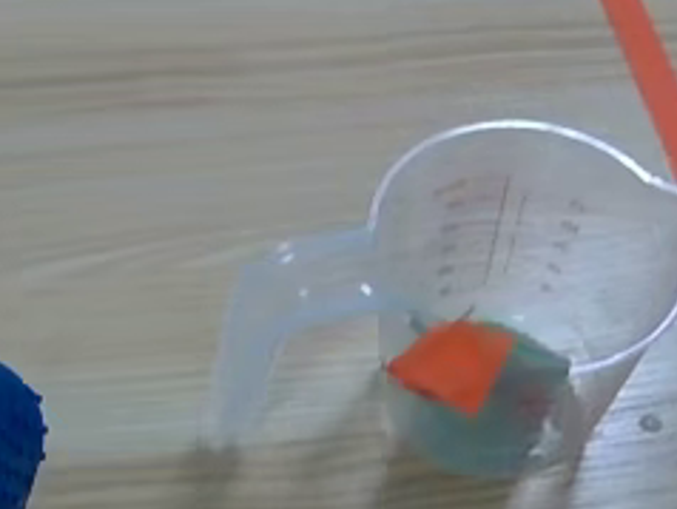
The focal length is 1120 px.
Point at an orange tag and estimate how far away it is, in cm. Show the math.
Pixel: (453, 365)
Opposite edges: (417, 339), (496, 378)
Apparent size = √((496 − 417)² + (378 − 339)²) = 88 px
Real size ≈ 2.4 cm
Distance = focal length × real size / apparent size = 1120 × 2.4 / 88 = 30.5 cm
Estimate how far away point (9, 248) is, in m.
0.406
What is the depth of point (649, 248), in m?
0.342
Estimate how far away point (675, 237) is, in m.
0.330
